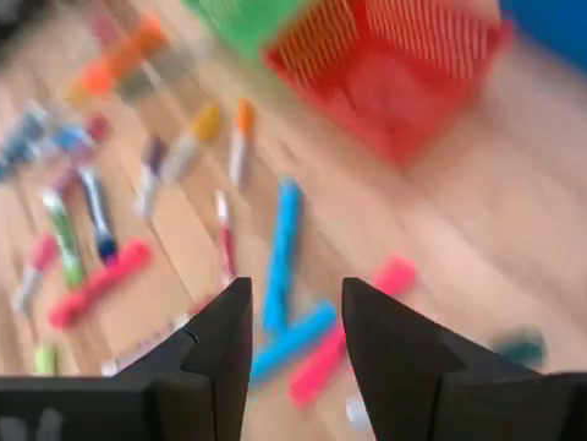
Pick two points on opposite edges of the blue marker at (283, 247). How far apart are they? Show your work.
Actual size ≈ 12.3 cm
Opposite edges: (273, 334), (291, 179)
Apparent size = √((291 − 273)² + (334 − 179)²) = 156 px
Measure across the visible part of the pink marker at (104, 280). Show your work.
Actual size ≈ 12.0 cm
Opposite edges: (53, 325), (146, 245)
Apparent size = √((146 − 53)² + (325 − 245)²) = 123 px
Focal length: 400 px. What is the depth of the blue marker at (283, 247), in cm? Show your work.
Depth = focal length × actual size / apparent size = 400 × 12.3 / 156 = 31.5 cm
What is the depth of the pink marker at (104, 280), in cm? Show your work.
Depth = focal length × actual size / apparent size = 400 × 12.0 / 123 = 39.0 cm
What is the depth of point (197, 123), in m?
0.399
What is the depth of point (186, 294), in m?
0.346
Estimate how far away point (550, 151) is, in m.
0.266
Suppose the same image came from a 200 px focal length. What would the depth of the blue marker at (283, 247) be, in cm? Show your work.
Depth = focal length × actual size / apparent size = 200 × 12.3 / 156 = 15.8 cm
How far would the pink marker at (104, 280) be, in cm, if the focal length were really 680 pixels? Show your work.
Depth = focal length × actual size / apparent size = 680 × 12.0 / 123 = 66.3 cm
